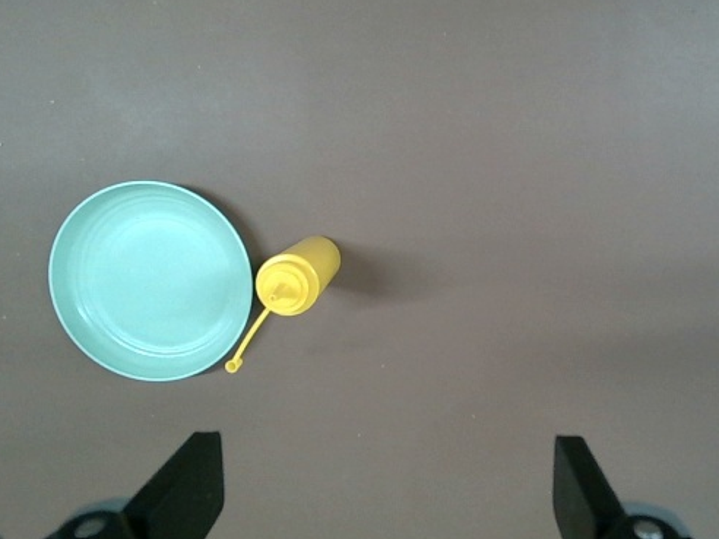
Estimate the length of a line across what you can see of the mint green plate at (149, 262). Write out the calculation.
Physical size ~ 19.7 cm
Opposite edges: (150, 181), (150, 380)
Apparent size = 380 - 181 = 199 px
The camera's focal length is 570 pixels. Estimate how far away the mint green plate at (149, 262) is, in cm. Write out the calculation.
Distance = focal length * physical size / apparent size = 570 * 19.7 / 199 = 56.4 cm
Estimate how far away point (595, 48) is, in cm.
53.4
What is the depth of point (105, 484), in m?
0.60
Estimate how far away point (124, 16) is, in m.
0.53
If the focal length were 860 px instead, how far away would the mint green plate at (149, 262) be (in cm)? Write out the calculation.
Distance = focal length * physical size / apparent size = 860 * 19.7 / 199 = 85.1 cm
